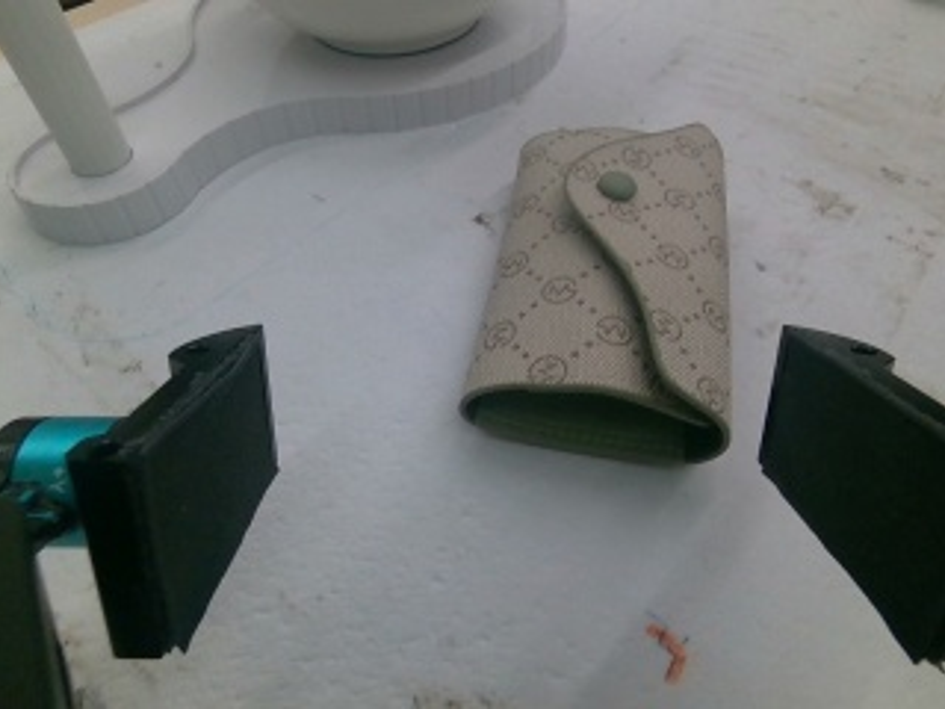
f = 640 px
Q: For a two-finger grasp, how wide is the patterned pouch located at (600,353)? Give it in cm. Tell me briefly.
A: To fit around the patterned pouch located at (600,353), the fingers should spread 5.9 cm.
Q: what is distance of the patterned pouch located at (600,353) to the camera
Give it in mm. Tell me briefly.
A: The patterned pouch located at (600,353) appears at a camera distance of 144 mm.
